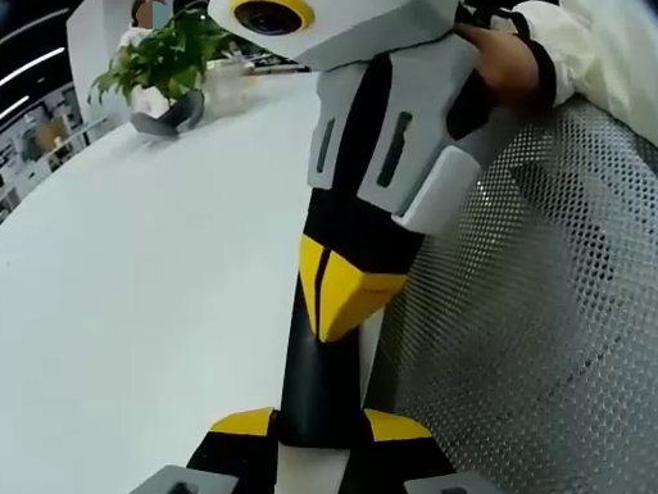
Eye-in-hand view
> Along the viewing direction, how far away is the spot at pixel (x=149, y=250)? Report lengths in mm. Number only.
210
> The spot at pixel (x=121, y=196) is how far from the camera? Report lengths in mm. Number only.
296
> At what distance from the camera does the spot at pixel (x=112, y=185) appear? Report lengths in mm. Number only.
332
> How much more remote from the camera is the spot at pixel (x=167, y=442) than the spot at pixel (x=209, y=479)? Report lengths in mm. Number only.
52
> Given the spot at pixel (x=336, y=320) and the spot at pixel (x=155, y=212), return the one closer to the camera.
spot at pixel (x=336, y=320)
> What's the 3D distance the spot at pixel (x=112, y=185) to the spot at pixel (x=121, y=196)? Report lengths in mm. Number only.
79
